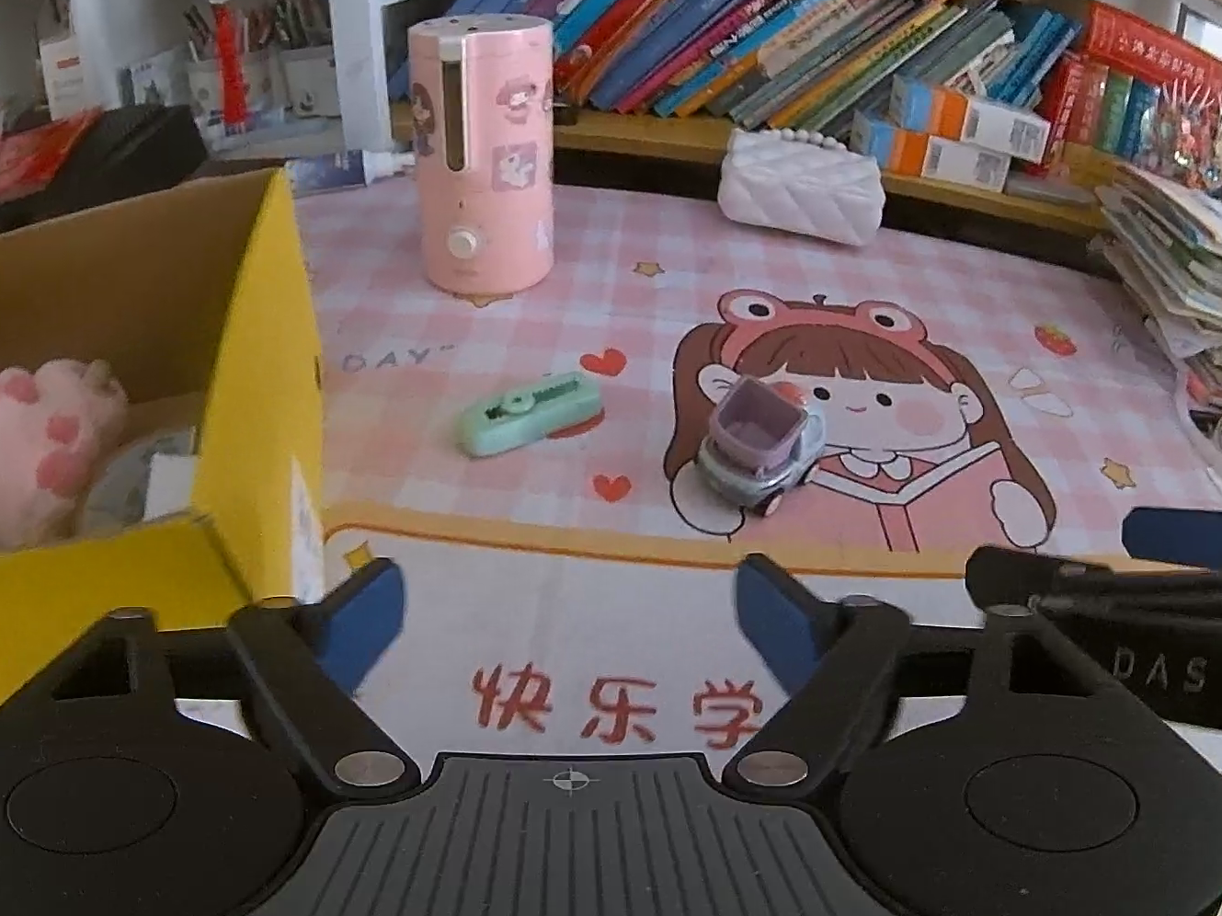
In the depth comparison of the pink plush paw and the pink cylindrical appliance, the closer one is the pink plush paw.
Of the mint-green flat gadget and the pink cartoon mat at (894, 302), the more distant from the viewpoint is the pink cartoon mat.
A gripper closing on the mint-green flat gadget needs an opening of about 2.6 centimeters.
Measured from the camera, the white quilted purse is 46.1 centimeters away.
